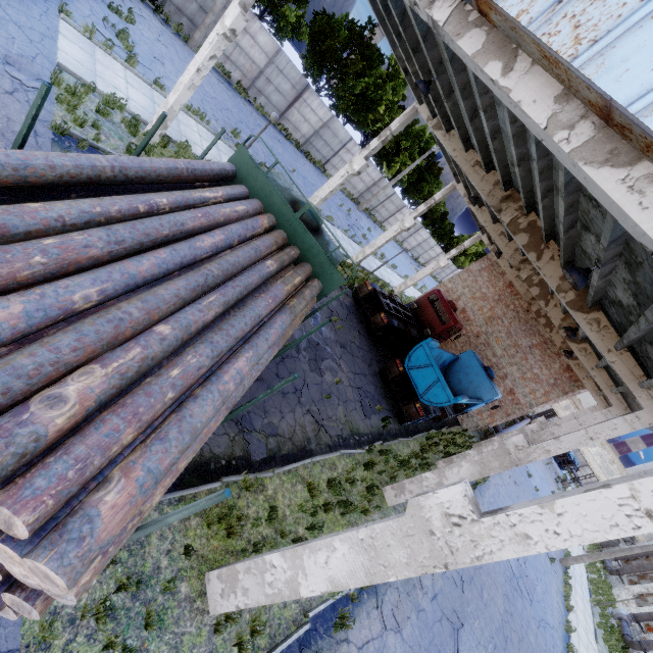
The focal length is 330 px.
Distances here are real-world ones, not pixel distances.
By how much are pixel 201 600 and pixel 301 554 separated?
91.5 inches

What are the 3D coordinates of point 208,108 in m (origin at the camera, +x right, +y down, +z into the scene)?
(-5.97, -11.03, 16.53)

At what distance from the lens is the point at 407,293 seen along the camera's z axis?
31812 mm

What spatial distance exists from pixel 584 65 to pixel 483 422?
2231cm

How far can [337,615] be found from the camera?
7.33m

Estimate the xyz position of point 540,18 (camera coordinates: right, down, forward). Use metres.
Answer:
(2.41, -3.47, 3.69)

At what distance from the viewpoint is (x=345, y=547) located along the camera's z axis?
4.30 metres

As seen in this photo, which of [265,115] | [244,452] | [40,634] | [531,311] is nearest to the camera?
[40,634]

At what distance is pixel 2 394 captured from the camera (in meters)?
2.07

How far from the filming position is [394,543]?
395 centimetres

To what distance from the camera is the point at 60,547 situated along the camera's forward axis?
1935 millimetres

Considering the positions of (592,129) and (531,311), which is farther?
(531,311)

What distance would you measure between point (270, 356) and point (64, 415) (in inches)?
109

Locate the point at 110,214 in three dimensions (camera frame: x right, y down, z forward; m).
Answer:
(-2.27, -1.17, 3.43)

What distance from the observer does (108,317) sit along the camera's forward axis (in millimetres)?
2830

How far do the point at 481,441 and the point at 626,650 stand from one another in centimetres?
2159

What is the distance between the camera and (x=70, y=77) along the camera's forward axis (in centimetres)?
961

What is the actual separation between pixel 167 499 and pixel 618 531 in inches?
248

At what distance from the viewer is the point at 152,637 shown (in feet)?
15.6

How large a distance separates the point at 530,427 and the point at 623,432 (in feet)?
21.3

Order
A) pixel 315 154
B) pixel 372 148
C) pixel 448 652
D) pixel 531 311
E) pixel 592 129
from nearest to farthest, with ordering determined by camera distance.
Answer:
pixel 592 129 < pixel 448 652 < pixel 372 148 < pixel 531 311 < pixel 315 154

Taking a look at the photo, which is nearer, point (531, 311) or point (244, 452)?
point (244, 452)
